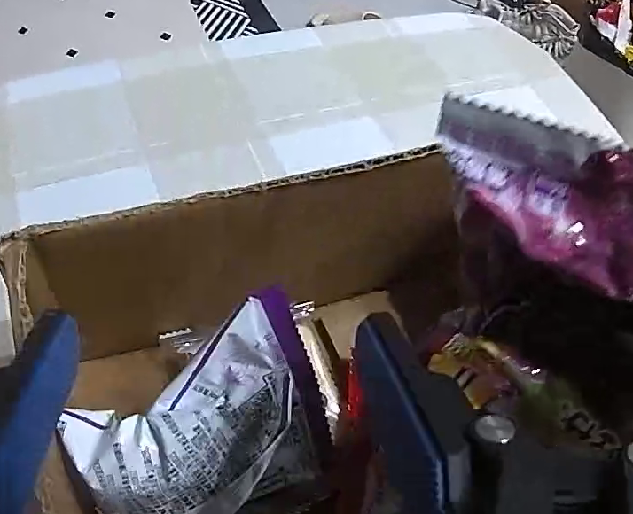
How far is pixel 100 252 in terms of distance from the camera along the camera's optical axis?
201 millimetres

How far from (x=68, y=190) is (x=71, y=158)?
0.028 metres

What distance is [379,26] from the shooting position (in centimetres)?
49.5

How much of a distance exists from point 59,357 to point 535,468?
92 millimetres

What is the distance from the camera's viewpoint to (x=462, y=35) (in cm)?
51.8

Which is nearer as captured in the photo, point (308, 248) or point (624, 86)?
point (308, 248)

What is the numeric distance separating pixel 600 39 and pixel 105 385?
116.6 centimetres

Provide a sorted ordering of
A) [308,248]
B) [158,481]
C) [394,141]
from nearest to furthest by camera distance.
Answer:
[158,481] < [308,248] < [394,141]

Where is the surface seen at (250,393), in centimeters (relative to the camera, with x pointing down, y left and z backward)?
(5.2, 2.4, -20.1)

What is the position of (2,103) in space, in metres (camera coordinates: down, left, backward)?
(-0.113, 0.237, -0.352)

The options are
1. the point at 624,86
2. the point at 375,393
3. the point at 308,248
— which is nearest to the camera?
the point at 375,393

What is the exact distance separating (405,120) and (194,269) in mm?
252

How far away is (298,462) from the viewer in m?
0.225

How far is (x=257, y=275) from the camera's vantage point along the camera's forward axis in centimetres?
26.3

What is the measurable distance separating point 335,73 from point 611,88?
919mm

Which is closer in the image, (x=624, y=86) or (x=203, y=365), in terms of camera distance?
(x=203, y=365)

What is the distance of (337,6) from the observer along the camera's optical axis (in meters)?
1.511

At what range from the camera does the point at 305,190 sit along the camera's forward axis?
0.222m

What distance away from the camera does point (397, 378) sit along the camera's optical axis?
10.2 cm

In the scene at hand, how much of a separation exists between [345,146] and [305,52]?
11.4cm

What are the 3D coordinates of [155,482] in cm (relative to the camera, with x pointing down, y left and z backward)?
(8.7, 5.7, -18.7)

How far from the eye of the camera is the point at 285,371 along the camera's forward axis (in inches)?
8.01

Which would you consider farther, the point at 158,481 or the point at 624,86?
the point at 624,86
